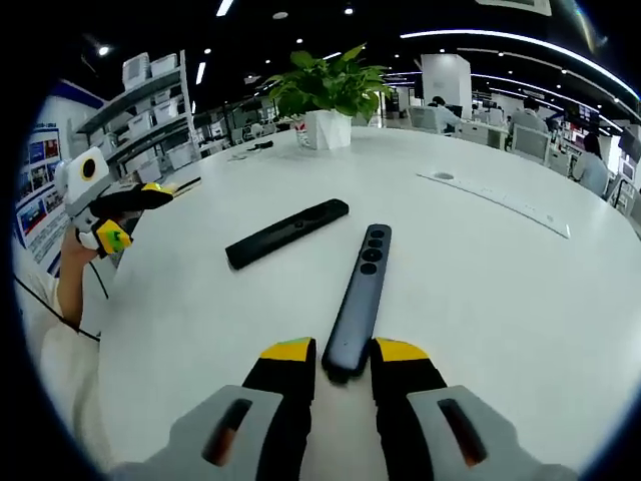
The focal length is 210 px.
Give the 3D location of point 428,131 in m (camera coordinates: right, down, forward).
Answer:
(1.186, -1.505, 2.310)

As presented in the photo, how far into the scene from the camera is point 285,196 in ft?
1.081

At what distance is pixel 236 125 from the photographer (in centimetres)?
470.9

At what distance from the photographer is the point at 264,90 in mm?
4320

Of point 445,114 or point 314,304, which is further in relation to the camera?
point 445,114

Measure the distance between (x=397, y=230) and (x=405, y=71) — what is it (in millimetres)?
6708

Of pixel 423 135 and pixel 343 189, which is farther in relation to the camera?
pixel 423 135

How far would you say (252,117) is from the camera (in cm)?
478.3

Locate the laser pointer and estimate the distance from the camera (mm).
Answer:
(359, 297), 139 mm

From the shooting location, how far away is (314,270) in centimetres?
18.5

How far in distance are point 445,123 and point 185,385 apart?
3.172 m

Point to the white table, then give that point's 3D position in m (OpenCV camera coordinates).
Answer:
[481, 291], at (0.116, 0.037, 0.141)

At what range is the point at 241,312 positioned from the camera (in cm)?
15.2

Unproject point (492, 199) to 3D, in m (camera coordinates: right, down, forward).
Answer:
(0.242, -0.072, 0.262)

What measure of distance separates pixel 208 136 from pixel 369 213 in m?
5.674

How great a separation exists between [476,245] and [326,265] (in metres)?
0.155

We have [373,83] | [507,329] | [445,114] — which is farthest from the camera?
[445,114]

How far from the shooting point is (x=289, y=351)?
0.284ft

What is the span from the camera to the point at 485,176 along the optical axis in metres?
0.349
